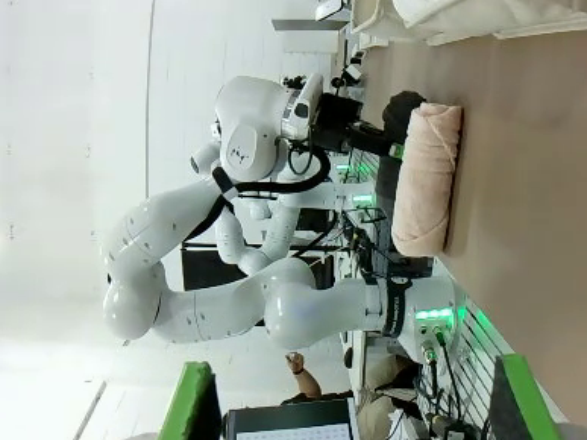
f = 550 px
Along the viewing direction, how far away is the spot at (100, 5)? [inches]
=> 180.0 inches.
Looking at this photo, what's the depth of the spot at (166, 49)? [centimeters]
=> 478.8 centimeters.
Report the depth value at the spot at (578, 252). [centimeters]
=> 40.8 centimeters.
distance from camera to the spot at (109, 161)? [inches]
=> 192.2 inches.
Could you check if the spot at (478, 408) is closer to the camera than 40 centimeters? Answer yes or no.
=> No.
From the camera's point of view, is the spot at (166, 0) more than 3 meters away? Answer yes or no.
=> Yes.
